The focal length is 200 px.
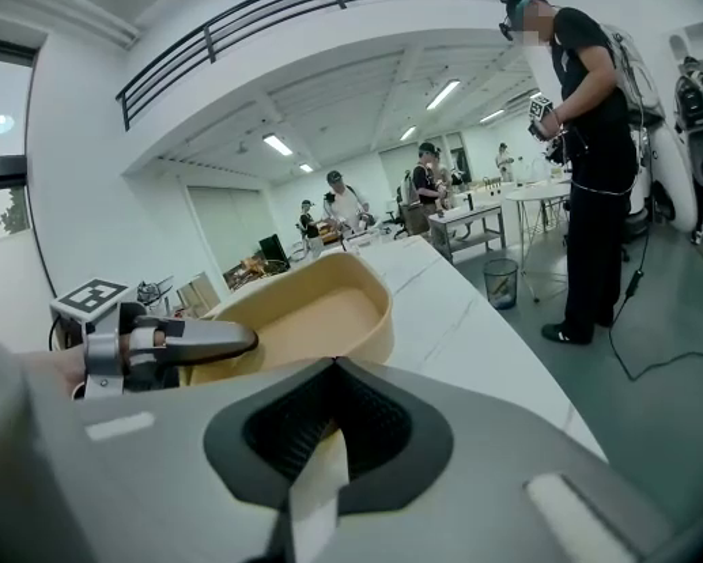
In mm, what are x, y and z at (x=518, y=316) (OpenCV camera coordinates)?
(1068, 241, 1128)

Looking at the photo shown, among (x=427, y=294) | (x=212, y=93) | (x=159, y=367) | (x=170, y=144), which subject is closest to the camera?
(x=159, y=367)

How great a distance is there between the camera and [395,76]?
2298mm

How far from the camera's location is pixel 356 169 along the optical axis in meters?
4.794

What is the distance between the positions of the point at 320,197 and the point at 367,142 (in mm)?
1868

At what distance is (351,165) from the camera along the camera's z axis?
4.760m

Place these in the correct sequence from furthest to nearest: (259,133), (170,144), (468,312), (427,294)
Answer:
(259,133) > (170,144) > (427,294) > (468,312)

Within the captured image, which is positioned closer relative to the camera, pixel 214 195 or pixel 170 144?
pixel 170 144

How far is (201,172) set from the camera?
10.407 ft

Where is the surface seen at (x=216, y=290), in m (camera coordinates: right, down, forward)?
(-2.415, 0.199, 3.279)

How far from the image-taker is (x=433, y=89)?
2843 mm

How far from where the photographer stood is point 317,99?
2.489 m

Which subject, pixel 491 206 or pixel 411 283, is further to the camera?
pixel 491 206

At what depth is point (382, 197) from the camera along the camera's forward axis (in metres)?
5.001

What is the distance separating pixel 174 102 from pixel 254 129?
1581mm

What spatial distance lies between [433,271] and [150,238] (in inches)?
132.24

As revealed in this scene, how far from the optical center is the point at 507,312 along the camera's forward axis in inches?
47.19

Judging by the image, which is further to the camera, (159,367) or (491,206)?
(491,206)

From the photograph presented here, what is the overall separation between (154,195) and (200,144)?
1.106 metres

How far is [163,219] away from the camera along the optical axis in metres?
2.293

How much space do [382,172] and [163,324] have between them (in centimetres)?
558.6

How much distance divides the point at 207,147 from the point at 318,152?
2665mm

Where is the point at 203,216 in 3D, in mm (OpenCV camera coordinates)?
(-2925, -1233, 3349)
